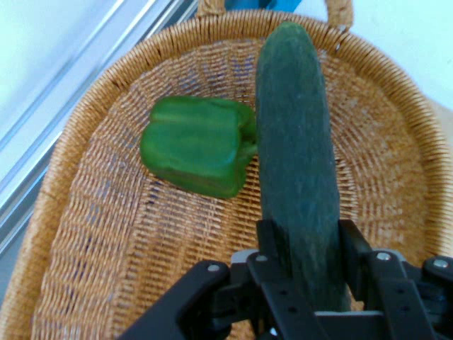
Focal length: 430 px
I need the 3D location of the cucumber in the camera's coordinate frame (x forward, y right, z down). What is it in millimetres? (174, 29, -3)
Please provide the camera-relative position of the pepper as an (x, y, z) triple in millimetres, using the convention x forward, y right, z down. (297, -22, -17)
